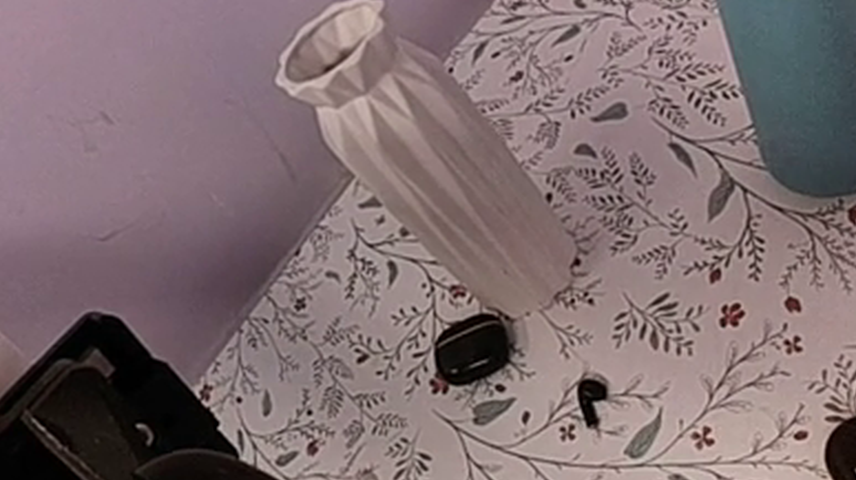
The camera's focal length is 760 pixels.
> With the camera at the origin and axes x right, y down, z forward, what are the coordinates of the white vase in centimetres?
(0.5, -1.5, 41.3)
